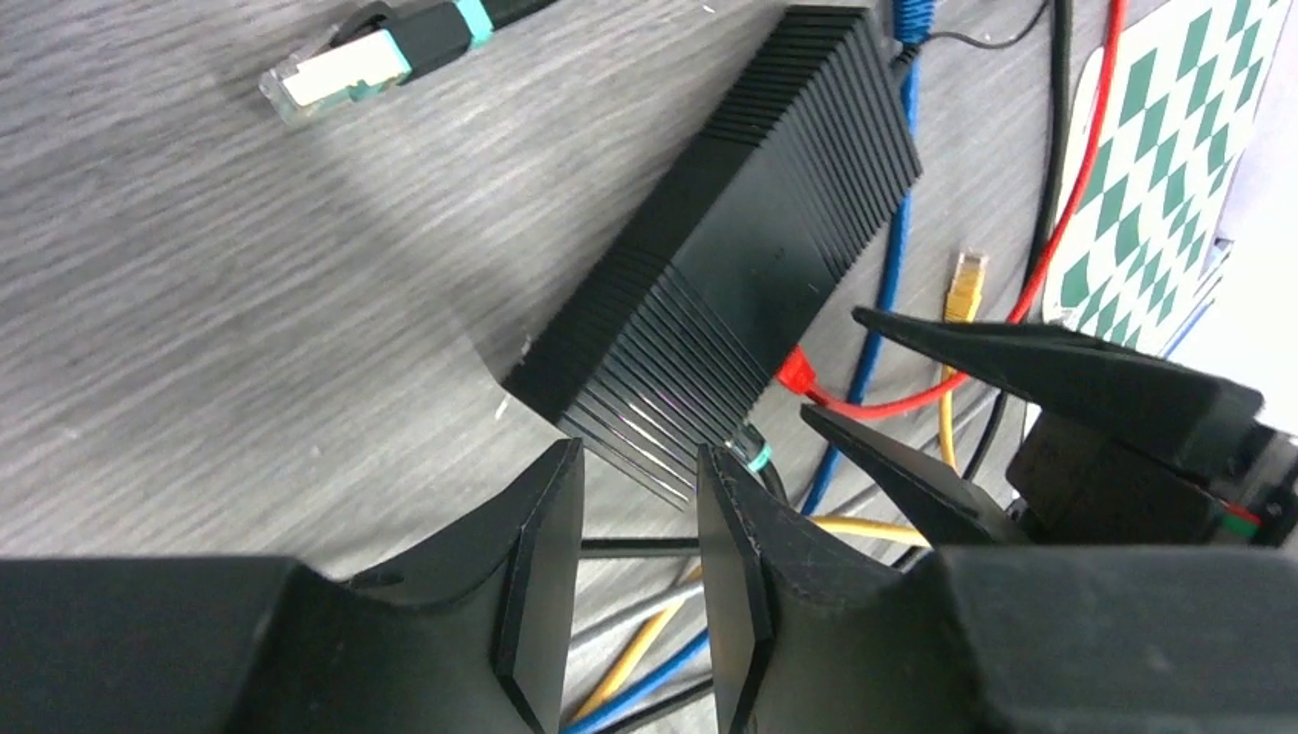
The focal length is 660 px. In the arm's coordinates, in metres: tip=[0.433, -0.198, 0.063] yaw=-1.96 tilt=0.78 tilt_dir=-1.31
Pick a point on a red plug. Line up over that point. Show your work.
Red plug: pixel (799, 378)
Where the gripper would land: (569, 405)
Gap right in the picture: about 0.105 m
Gap up in the picture: about -0.026 m (measured parallel to the ground, though from here the point appears above the landing spot)
Picture right, in the arm's axes = (cos(yaw), sin(yaw)) = (cos(-1.96), sin(-1.96)) = (-0.379, -0.925)
Picture up, in the arm's axes = (-sin(yaw), cos(yaw)) = (0.925, -0.379)
Move = gap right * picture right + gap up * picture up = 0.105 * (-0.379, -0.925) + (-0.026) * (0.925, -0.379) = (-0.064, -0.087) m
Goal = tip + move = (0.433, -0.198) + (-0.064, -0.087) = (0.369, -0.285) m
Distance to move = sqrt((-0.064)^2 + (-0.087)^2) = 0.108 m
Lined up to begin with (within 0.02 m)? 0.108 >= 0.02, so no
